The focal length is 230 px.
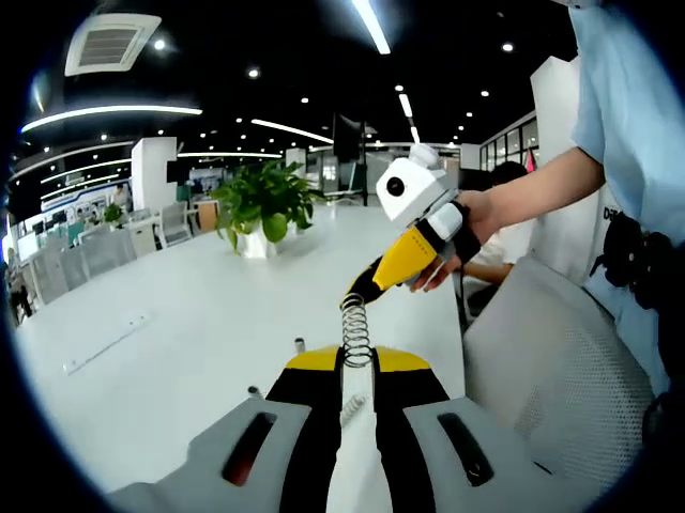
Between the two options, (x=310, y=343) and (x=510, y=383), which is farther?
(x=310, y=343)

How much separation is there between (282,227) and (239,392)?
47.7cm

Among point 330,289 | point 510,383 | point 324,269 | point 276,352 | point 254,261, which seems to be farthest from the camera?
point 254,261

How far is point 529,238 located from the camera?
75.0cm

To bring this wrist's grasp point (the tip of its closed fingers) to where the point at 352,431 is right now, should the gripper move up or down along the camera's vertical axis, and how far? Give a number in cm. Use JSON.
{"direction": "down", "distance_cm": 13.0}

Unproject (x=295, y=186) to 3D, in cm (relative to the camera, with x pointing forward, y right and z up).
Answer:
(63.7, -16.2, 18.8)

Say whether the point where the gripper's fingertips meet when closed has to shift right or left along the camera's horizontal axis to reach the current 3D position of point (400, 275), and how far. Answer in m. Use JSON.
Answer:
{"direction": "right", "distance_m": 0.029}

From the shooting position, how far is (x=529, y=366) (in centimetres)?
16.0

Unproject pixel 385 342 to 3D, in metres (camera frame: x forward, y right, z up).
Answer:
(0.321, 0.053, -0.140)

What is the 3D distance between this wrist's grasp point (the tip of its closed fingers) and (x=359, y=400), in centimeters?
15.0

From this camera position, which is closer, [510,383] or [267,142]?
[510,383]

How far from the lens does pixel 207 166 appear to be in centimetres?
495.9

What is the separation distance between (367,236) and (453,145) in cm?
581.0

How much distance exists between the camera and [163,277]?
0.52 meters

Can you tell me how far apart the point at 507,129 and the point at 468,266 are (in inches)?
178.24

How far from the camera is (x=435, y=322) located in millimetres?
361

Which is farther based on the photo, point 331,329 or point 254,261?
point 254,261

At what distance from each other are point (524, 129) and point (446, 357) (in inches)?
177.20

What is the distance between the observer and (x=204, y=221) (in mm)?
3819

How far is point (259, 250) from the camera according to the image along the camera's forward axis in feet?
2.24

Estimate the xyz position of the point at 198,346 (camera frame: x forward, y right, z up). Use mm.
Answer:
(285, -250, -159)

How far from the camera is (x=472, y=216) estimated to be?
246 mm

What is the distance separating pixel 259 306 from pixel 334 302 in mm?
153

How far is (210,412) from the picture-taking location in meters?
0.18

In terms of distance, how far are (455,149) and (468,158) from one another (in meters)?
0.44

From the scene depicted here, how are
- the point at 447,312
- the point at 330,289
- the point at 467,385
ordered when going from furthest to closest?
the point at 330,289, the point at 447,312, the point at 467,385

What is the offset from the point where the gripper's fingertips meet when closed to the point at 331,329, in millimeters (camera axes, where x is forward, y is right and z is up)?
(240, -36, -72)
